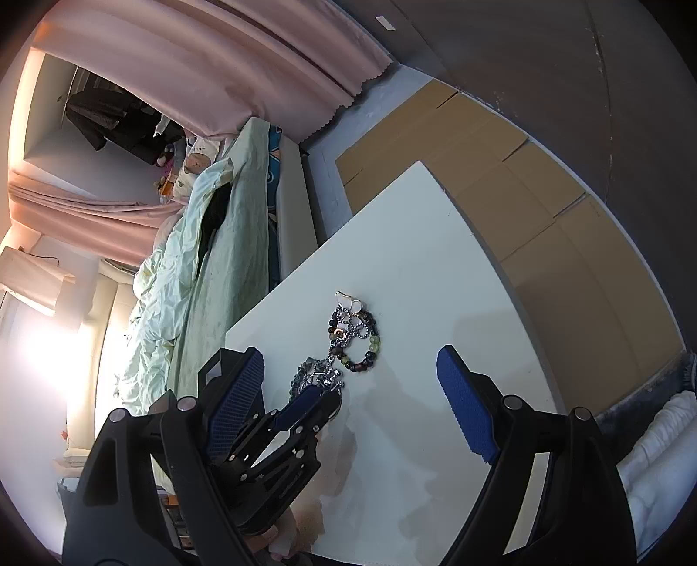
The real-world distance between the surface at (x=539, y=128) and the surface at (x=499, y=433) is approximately 0.792m.
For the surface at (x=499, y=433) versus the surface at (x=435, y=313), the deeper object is the surface at (x=435, y=313).
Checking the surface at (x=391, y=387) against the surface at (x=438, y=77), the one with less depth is the surface at (x=391, y=387).
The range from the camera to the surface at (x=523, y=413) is 0.063m.
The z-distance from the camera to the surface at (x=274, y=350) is 0.338m.
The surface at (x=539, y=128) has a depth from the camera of 0.503m.
